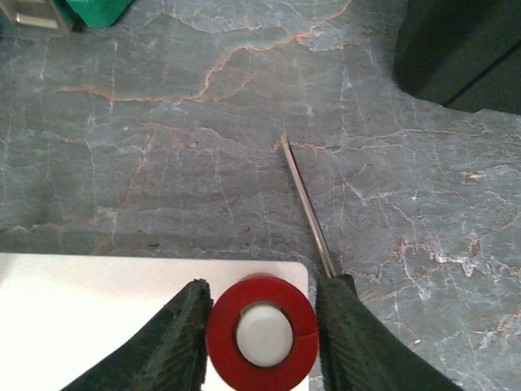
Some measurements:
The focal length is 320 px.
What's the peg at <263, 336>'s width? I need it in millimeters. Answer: The peg at <263, 336>: about 13 millimeters.
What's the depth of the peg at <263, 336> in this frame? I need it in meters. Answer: Around 0.07 meters.
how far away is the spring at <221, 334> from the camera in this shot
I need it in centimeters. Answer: Looks like 8 centimeters.
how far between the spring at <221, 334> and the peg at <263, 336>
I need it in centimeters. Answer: I get 1 centimeter.
